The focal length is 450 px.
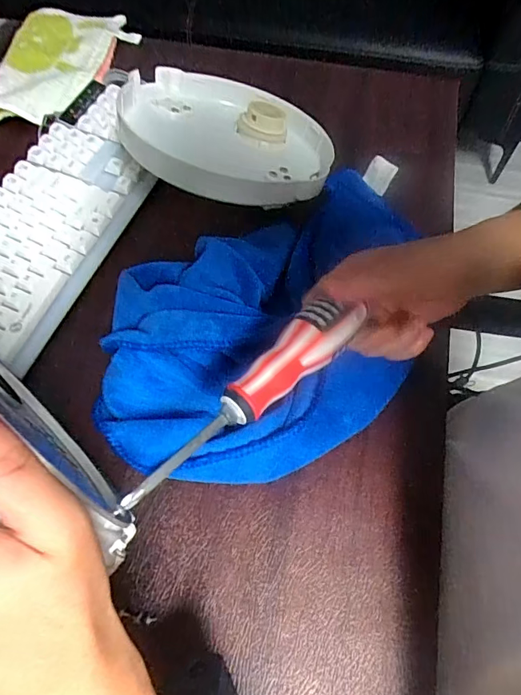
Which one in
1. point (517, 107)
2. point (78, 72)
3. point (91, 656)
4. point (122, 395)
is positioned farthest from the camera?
point (517, 107)

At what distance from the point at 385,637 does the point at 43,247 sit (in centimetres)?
40.9

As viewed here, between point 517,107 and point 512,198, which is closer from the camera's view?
point 517,107

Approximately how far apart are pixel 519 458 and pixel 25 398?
326 millimetres

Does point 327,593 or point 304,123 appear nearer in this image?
point 327,593

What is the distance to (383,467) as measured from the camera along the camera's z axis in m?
0.337

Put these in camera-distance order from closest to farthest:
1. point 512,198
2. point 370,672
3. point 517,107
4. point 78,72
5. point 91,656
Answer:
point 91,656 → point 370,672 → point 78,72 → point 517,107 → point 512,198

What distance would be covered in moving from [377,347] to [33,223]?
333mm

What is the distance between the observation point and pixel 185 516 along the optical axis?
1.061ft

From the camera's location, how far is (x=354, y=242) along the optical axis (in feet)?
1.403

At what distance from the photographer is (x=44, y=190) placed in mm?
437

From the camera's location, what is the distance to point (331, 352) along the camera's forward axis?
269mm

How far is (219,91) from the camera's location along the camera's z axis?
0.508 meters

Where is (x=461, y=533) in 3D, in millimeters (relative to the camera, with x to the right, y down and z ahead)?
(136, 126, 306)

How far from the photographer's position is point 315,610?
298 mm

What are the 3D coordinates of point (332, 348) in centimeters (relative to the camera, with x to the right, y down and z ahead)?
(4.3, 0.1, 26.9)

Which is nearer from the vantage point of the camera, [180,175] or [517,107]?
[180,175]

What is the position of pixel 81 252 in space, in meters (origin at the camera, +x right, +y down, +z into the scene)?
(-0.163, -0.086, 0.410)

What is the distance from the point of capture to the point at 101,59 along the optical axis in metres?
0.566

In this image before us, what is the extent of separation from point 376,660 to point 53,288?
369mm

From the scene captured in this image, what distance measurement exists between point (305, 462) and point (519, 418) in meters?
0.140

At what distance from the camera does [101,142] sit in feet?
1.541

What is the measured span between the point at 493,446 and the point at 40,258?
15.40 inches
